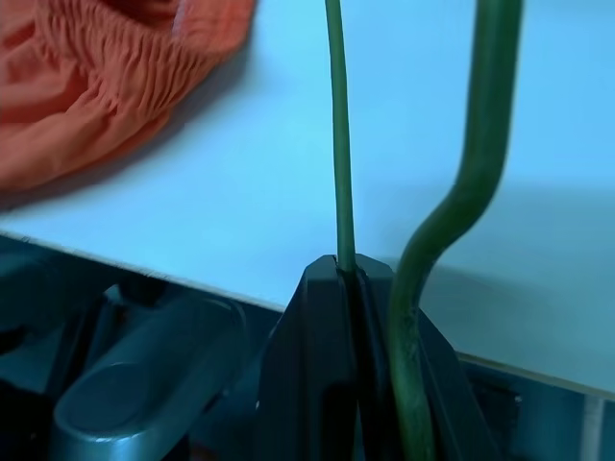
> Identify the one closer to the camera: the point at (351, 219) or the point at (193, 85). Use a full sentence.
Comparing the point at (351, 219) with the point at (193, 85), the nearer to the camera is the point at (351, 219).
> How far away from the viewer does the point at (246, 138) sit? Roughly is fine. Use a full sentence.
The point at (246, 138) is at a depth of 16 cm.
> What's the range from the camera to the point at (266, 104)? Roughly is fine. Use a full sentence.
The depth of the point at (266, 104) is 16 cm.
